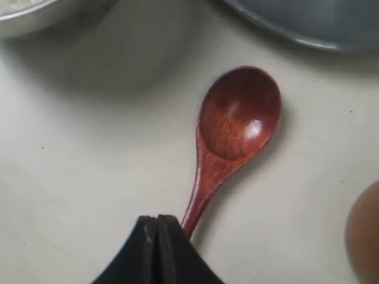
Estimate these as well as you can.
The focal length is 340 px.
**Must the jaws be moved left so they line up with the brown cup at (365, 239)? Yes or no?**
No.

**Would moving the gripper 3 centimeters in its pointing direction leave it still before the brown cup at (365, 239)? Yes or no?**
No.

